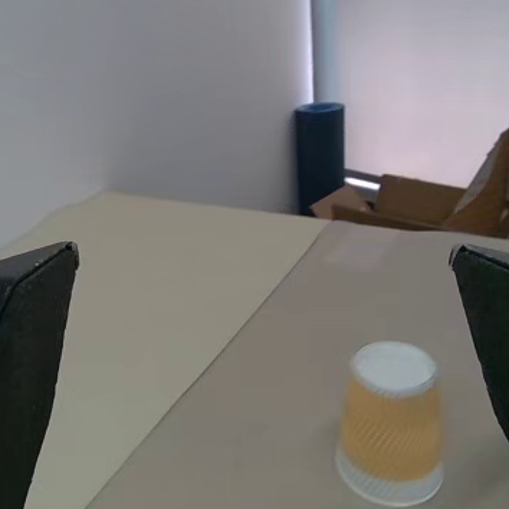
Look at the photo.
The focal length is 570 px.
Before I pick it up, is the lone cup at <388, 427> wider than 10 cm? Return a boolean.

false

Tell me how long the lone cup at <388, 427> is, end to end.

~10.2 cm

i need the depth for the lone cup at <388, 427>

~35.3 cm

